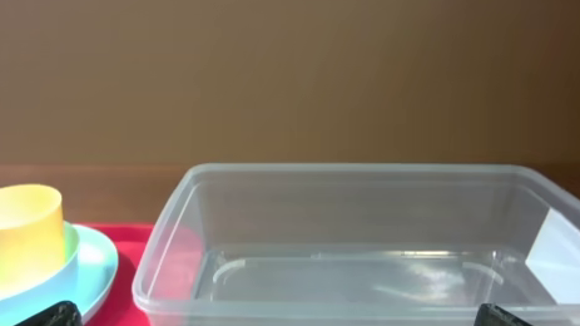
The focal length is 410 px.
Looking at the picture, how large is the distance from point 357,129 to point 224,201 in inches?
11.65

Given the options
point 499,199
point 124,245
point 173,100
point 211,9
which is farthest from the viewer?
point 173,100

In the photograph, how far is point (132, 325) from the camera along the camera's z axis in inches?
12.78

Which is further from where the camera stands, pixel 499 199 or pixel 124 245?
pixel 124 245

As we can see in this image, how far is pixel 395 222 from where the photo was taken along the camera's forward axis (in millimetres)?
401

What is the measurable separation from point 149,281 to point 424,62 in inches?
18.79

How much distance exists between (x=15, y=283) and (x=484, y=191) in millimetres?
408

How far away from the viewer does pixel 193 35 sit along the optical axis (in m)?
0.55

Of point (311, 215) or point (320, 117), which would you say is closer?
point (311, 215)

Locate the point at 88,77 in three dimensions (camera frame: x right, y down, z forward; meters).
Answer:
(-0.286, -0.122, 0.569)

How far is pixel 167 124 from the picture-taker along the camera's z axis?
0.60 metres

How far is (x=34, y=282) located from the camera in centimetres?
31.2

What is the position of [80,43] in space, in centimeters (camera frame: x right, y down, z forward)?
(-28.7, -16.4, 54.9)

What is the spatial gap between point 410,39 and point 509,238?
0.29 metres

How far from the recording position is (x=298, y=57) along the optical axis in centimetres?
56.3

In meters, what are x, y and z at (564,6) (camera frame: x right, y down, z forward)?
(0.358, -0.203, 0.542)

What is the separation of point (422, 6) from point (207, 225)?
15.55 inches

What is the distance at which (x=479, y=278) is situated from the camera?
38.3 centimetres

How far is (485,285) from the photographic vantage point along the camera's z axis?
14.80 inches

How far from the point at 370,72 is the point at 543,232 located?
1.019ft

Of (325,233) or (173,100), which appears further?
(173,100)

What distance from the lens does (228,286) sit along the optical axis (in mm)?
370

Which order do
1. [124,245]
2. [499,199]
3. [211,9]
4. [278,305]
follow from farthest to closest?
[211,9] > [124,245] > [499,199] > [278,305]
